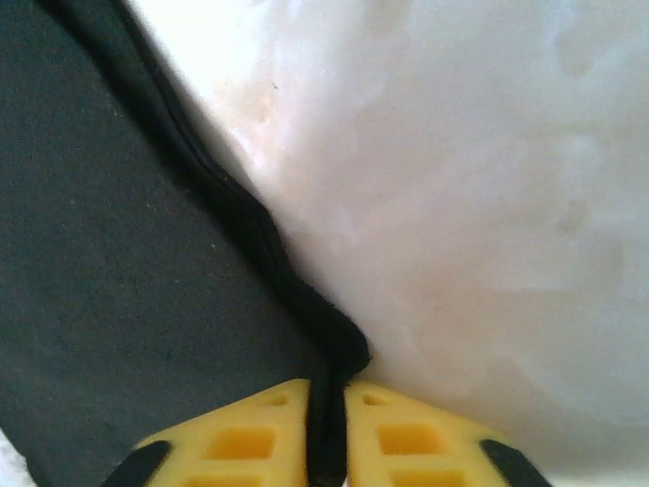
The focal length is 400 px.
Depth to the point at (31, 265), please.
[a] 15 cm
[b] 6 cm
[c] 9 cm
a
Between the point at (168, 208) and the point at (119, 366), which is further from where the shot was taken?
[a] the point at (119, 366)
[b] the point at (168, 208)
a
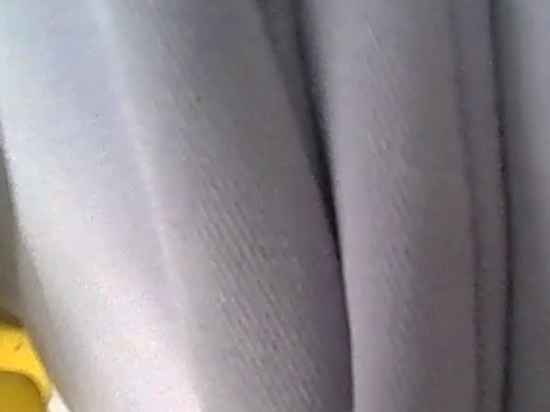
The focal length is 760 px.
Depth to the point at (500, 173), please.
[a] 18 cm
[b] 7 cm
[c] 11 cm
b
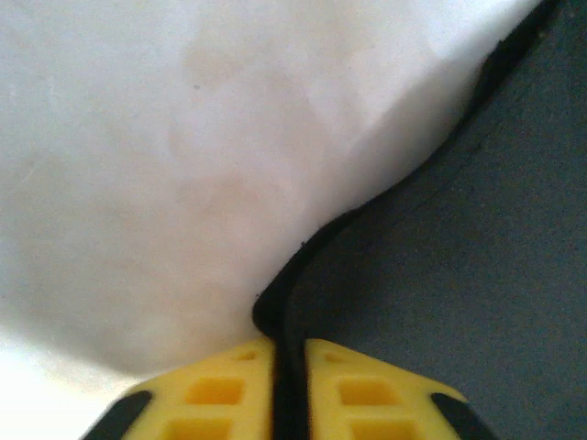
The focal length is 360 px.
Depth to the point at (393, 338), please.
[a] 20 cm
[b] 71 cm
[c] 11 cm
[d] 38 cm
c
